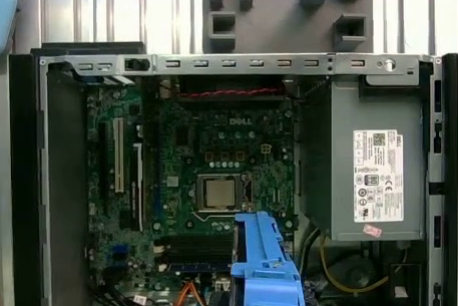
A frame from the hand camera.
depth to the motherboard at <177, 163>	46.8 centimetres.
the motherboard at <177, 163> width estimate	24.3 centimetres.
